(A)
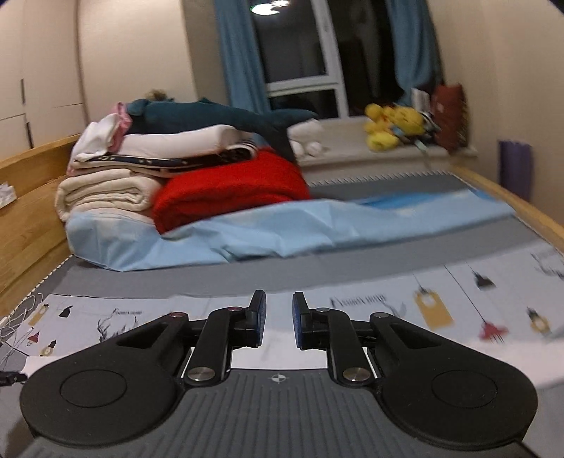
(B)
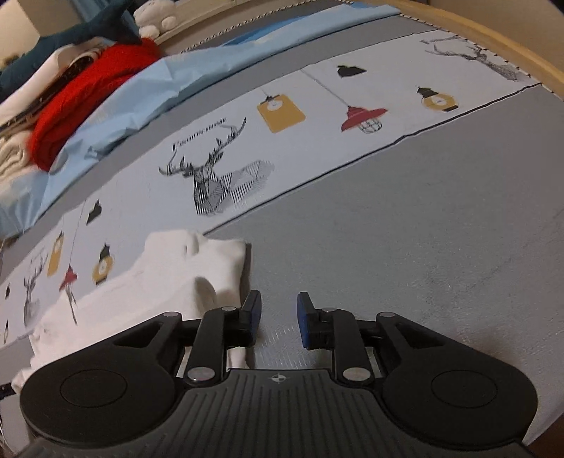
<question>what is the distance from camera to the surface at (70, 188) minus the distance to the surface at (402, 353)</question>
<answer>23.4 inches</answer>
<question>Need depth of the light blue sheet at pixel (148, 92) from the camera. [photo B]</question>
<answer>23.2 inches</answer>
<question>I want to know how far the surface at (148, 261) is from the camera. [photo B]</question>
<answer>13.0 inches</answer>
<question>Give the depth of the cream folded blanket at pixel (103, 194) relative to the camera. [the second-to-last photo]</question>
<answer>36.7 inches</answer>
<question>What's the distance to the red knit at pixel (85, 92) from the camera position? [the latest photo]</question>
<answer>21.6 inches</answer>
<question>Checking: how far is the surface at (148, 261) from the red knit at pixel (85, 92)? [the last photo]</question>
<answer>25.8 inches</answer>
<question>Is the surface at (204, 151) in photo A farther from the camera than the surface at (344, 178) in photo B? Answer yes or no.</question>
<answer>yes</answer>
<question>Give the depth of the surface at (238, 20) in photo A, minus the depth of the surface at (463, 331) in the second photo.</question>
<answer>51.0 inches</answer>
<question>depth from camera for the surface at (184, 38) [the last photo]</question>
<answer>36.3 inches</answer>
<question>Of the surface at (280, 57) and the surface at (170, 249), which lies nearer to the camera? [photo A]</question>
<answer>the surface at (170, 249)</answer>
